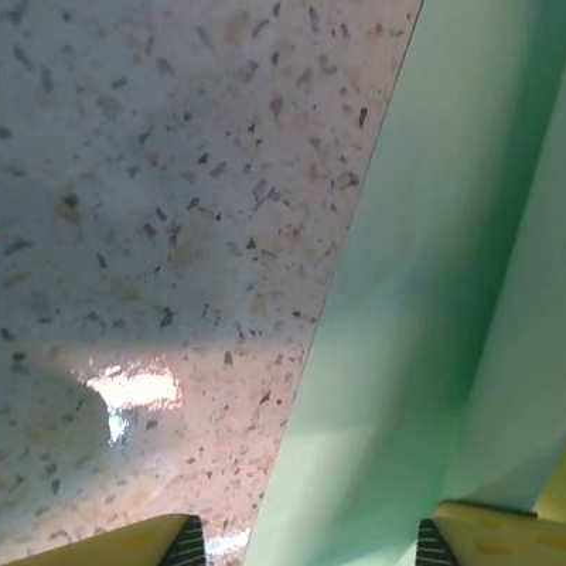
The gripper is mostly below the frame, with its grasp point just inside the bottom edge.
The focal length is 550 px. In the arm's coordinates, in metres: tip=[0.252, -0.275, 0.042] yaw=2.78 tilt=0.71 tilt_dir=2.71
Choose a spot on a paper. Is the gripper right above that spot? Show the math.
Paper: pixel (459, 283)
Spot straight below the gripper: (211, 445)
Offset right in the picture: about 0.078 m
Offset up in the picture: about 0.015 m
Picture right, in the arm's axes = (cos(yaw), sin(yaw)) = (cos(2.78), sin(2.78)) = (-0.935, 0.354)
Picture up, in the arm's axes = (-sin(yaw), cos(yaw)) = (-0.354, -0.935)
Move = offset right * picture right + offset up * picture up = 0.078 * (-0.935, 0.354) + 0.015 * (-0.354, -0.935) = (-0.078, 0.014) m
New position = tip + move = (0.252, -0.275) + (-0.078, 0.014) = (0.174, -0.261) m
Length of the move = sqrt((-0.078)^2 + 0.014^2) = 0.079 m
Lined up (within 0.02 m)? 0.079 >= 0.02, so no
